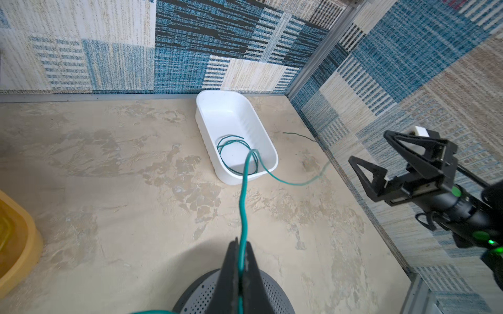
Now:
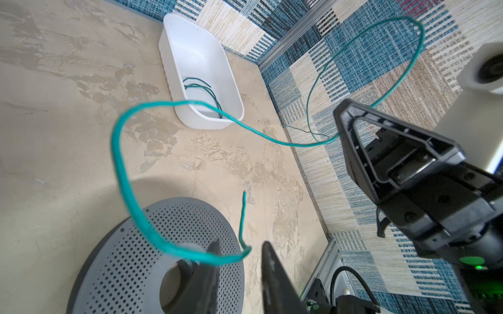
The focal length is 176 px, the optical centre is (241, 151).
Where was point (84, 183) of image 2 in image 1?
[155, 260]
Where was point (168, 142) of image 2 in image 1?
[213, 205]
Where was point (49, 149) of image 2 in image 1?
[130, 237]
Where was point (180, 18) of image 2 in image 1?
[209, 92]
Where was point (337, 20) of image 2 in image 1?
[362, 32]
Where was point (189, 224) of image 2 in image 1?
hidden
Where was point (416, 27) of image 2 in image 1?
[467, 15]
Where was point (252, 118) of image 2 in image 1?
[288, 154]
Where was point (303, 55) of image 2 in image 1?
[331, 75]
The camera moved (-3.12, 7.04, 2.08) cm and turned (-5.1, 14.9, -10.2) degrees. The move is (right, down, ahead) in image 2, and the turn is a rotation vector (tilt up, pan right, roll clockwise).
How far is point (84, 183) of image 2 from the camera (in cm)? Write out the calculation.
Match in image 1: (155, 260)
Lens distortion: small, but non-square pixels can throw off triangulation
Estimated depth ≈ 23.4 cm
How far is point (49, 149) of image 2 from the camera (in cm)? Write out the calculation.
Match in image 1: (130, 237)
Lens distortion: small, but non-square pixels can throw off triangulation
Estimated depth ≈ 22.3 cm
